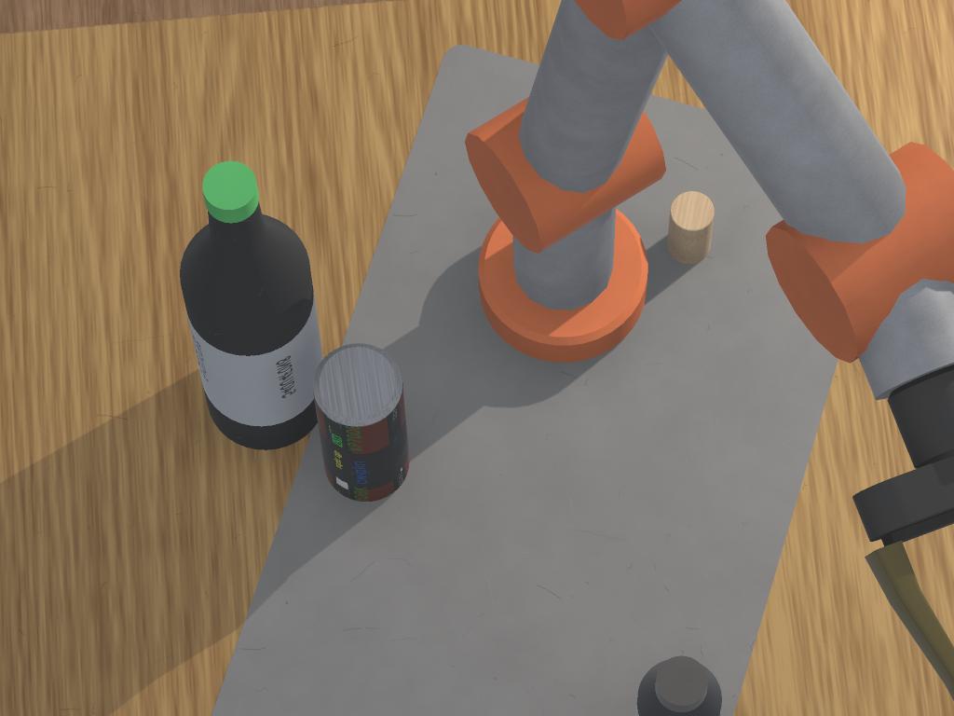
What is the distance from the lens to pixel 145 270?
2285 millimetres

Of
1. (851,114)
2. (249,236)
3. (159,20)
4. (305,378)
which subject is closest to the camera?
(851,114)

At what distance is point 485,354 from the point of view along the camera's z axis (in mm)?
2258

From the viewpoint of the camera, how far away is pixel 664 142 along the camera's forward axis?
2.315 meters

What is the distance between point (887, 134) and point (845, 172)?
21.15 inches

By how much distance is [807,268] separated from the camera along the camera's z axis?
5.983 feet

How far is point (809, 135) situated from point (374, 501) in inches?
21.17

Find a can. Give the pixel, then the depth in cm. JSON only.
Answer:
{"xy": [361, 421], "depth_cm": 210.0}

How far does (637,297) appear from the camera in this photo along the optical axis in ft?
7.337

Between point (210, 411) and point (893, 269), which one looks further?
point (210, 411)

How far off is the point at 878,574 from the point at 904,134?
1.851 ft

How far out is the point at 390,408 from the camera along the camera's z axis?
6.901ft

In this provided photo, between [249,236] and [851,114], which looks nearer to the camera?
[851,114]

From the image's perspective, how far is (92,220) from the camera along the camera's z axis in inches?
90.53

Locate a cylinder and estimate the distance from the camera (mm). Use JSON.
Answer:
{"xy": [690, 227], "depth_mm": 2236}

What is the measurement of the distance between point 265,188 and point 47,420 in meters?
0.209

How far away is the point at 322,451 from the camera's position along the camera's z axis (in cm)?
218.6

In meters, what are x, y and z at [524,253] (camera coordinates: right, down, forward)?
(0.029, -0.064, 2.181)

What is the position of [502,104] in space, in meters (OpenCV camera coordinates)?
(0.017, -0.165, 2.327)
